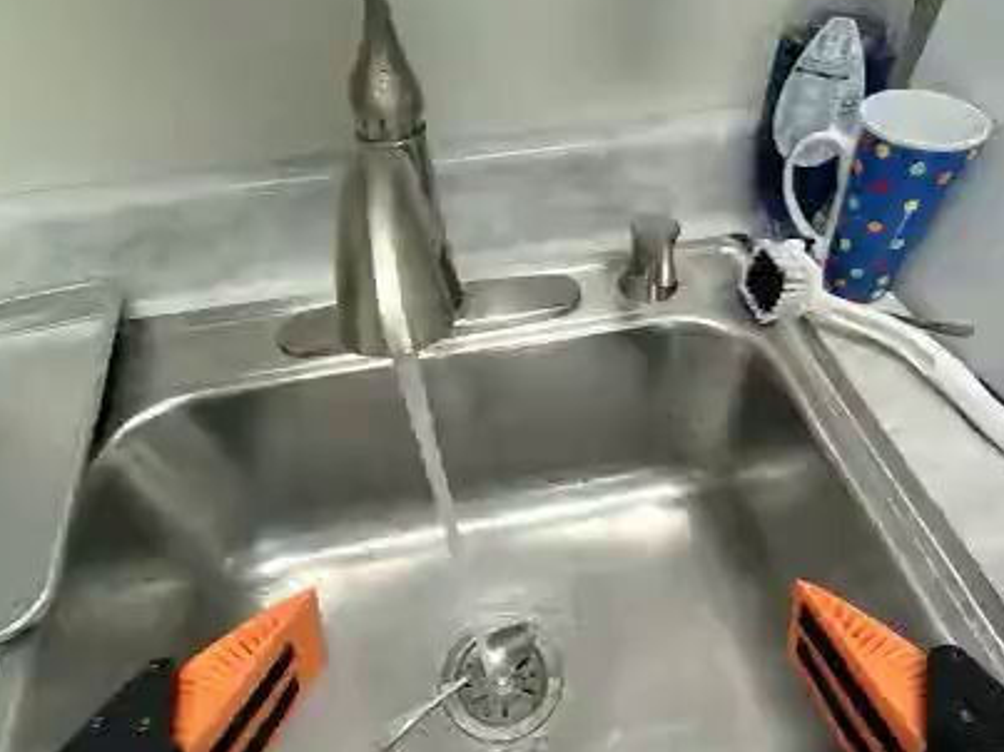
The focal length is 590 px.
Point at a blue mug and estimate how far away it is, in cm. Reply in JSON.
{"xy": [913, 145], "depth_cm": 39.6}
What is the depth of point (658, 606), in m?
0.570
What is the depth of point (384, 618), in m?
0.570
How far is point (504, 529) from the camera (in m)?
0.613
